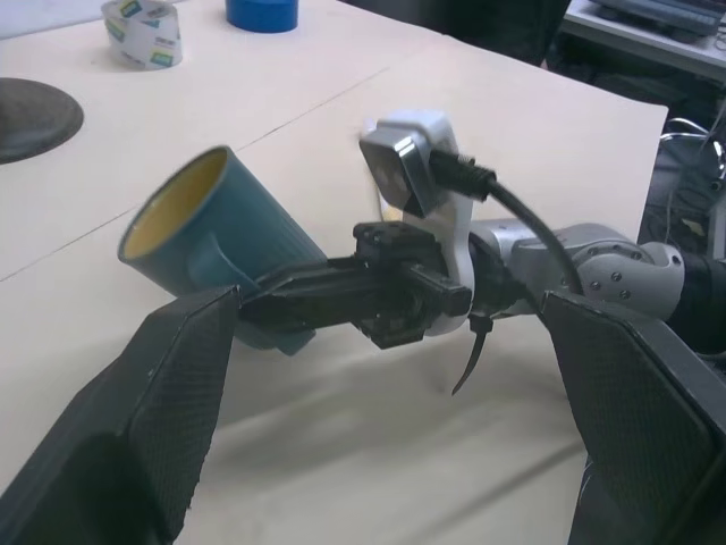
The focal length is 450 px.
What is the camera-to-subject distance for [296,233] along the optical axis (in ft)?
0.790

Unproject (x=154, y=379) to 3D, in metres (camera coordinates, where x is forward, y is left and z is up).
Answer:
(0.062, 0.029, -0.015)

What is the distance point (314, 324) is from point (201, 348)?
0.139 m

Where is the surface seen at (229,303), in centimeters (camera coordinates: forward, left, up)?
(9.5, 2.8, -0.6)

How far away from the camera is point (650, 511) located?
0.065 m

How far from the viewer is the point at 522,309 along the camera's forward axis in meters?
0.263

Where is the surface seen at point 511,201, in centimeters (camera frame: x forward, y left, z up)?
(18.8, -6.2, 3.1)

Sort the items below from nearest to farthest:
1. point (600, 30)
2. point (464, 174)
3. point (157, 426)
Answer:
point (157, 426), point (464, 174), point (600, 30)

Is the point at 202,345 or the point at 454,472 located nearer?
the point at 202,345

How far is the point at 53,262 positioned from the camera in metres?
0.331

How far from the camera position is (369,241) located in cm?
22.1

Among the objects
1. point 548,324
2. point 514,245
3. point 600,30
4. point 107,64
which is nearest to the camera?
point 548,324

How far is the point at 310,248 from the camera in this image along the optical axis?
0.810 feet

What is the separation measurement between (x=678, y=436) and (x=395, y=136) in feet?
0.502

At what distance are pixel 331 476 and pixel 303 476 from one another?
0.016 m

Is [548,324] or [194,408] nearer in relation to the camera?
[194,408]

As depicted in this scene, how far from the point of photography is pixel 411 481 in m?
0.258

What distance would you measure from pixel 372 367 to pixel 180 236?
0.521ft

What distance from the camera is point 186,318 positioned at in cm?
7.4

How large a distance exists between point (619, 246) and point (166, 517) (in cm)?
26.0

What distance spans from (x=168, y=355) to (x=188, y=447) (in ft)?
0.056

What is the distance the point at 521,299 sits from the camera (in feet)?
0.841

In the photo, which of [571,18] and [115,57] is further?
[571,18]
